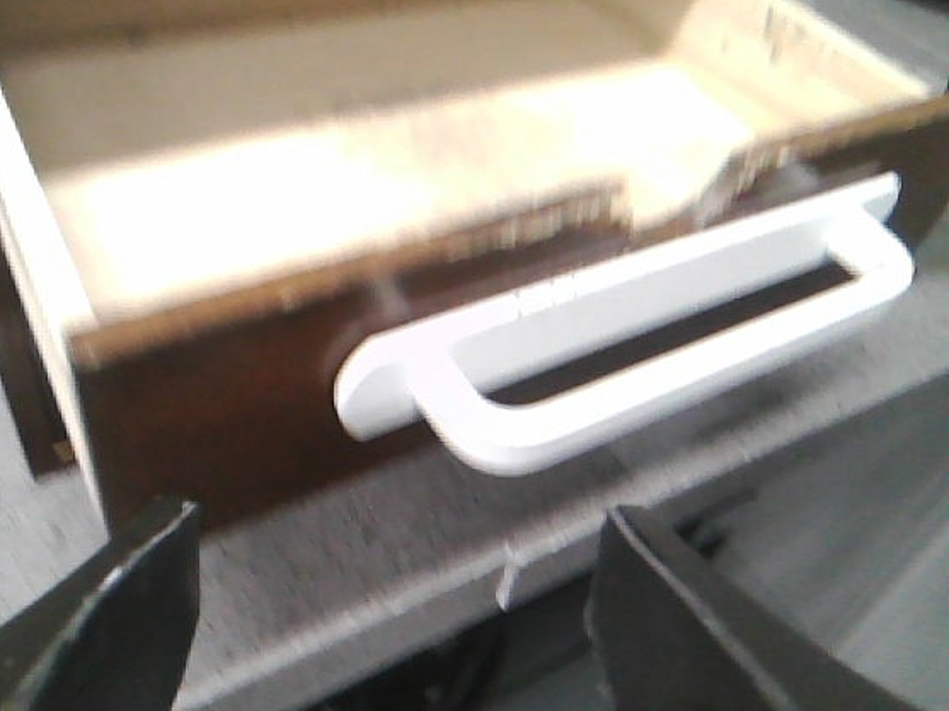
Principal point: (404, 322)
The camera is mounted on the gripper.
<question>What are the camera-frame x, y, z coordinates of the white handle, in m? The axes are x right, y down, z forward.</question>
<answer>(0.006, 0.011, 0.199)</answer>
